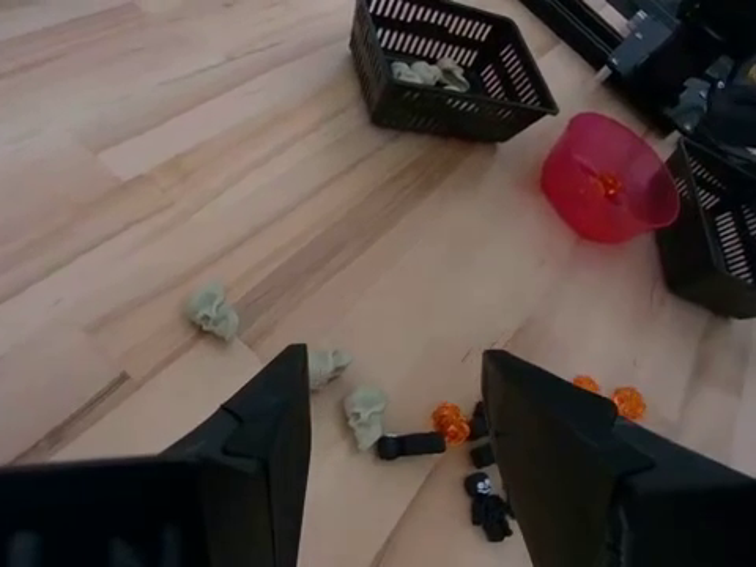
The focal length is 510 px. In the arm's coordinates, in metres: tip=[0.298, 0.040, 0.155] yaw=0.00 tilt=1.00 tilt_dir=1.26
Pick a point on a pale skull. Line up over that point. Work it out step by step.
Pale skull: at (366, 402)
Going straight down, the gripper lands at: (247, 507)
Offset right in the picture ≈ 0.049 m
Offset up in the picture ≈ 0.051 m
Picture right, in the arm's axes = (cos(yaw), sin(yaw)) = (cos(0.00), sin(0.00)) = (1.000, 0.000)
Picture up, in the arm's axes = (-sin(yaw), cos(yaw)) = (0.000, 1.000)
Move = offset right * picture right + offset up * picture up = 0.049 * (1.000, 0.000) + 0.051 * (0.000, 1.000) = (0.049, 0.051) m
New position = tip + move = (0.298, 0.040) + (0.049, 0.051) = (0.347, 0.091) m
Length of the move = sqrt(0.049^2 + 0.051^2) = 0.071 m
Lined up before the move (within 0.02 m)? 0.071 >= 0.02, so no
